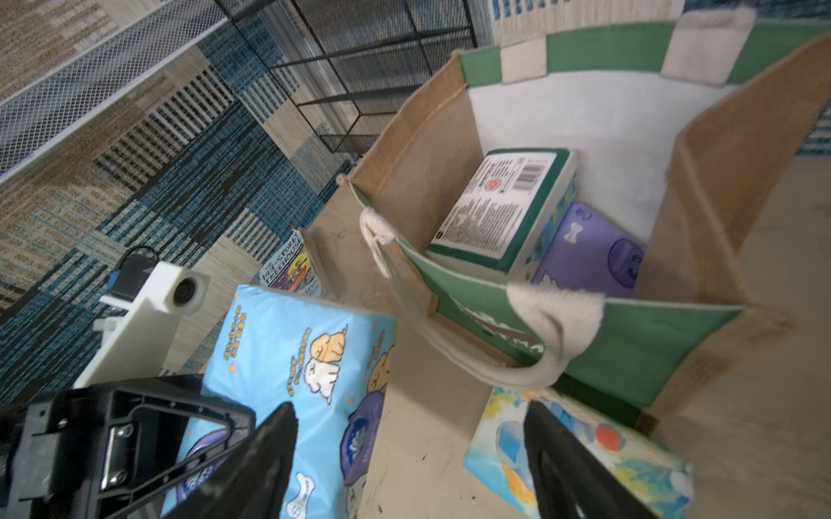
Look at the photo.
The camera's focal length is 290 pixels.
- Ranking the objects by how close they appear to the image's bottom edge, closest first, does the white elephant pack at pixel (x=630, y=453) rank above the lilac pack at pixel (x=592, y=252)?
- yes
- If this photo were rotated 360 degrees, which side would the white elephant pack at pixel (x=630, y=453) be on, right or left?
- right
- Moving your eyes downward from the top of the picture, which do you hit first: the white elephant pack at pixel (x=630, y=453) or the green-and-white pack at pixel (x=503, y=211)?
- the green-and-white pack
